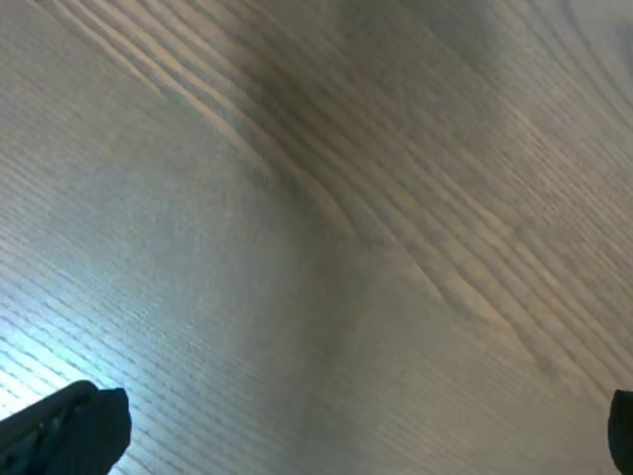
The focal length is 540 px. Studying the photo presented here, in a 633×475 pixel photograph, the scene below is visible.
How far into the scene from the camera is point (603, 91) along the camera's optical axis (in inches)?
15.10

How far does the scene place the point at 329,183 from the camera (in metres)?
0.336

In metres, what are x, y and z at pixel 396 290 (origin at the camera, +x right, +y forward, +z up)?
(0.052, 0.347, -0.034)

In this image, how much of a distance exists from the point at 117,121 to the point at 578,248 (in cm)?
31.6

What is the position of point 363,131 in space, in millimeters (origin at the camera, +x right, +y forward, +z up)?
(30, 340, 67)

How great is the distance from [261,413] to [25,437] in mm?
261

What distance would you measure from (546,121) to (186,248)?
26.0 centimetres

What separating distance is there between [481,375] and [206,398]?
0.179 m

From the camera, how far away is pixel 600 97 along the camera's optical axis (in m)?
0.383

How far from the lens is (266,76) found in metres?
0.326

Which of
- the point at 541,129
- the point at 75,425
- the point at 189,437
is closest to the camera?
the point at 75,425

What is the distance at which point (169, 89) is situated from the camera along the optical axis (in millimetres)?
314

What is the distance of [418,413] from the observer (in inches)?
13.80

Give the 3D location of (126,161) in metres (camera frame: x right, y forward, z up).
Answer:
(-0.104, 0.310, 0.042)

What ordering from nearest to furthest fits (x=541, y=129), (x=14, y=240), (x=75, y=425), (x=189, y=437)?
(x=75, y=425), (x=14, y=240), (x=189, y=437), (x=541, y=129)

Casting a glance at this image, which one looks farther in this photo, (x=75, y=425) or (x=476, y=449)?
(x=476, y=449)

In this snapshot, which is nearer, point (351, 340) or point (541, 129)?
point (351, 340)

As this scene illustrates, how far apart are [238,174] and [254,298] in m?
0.073

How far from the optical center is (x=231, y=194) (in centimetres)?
32.2

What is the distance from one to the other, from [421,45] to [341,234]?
0.446 feet

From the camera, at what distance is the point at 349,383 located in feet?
1.116

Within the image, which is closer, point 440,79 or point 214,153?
point 214,153

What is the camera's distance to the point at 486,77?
0.361 metres
